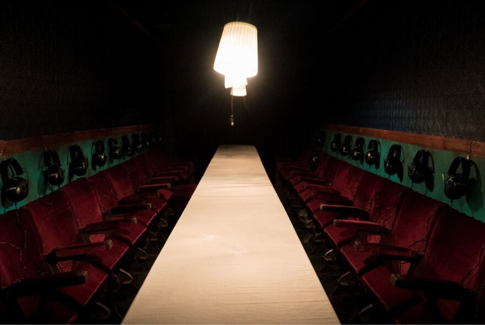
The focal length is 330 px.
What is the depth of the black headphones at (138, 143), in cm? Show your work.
Endpoints: (135, 133), (139, 152)
Real size ≈ 34.2 cm
Apparent size = √((139 − 135)² + (152 − 133)²) = 19 px
Distance = focal length × real size / apparent size = 330 × 34.2 / 19 = 594.0 cm
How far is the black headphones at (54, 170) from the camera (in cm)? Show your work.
Endpoints: (53, 149), (55, 186)
Real size ≈ 32.6 cm
Apparent size = √((55 − 53)² + (186 − 149)²) = 37 px
Distance = focal length × real size / apparent size = 330 × 32.6 / 37 = 290.8 cm
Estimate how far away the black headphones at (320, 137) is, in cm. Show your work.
Endpoints: (322, 130), (320, 146)
Real size ≈ 32.8 cm
Apparent size = √((322 − 320)² + (146 − 130)²) = 16 px
Distance = focal length × real size / apparent size = 330 × 32.8 / 16 = 676.5 cm
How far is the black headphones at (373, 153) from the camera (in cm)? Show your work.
Endpoints: (373, 139), (371, 166)
Real size ≈ 33.5 cm
Apparent size = √((373 − 371)² + (166 − 139)²) = 27 px
Distance = focal length × real size / apparent size = 330 × 33.5 / 27 = 409.4 cm
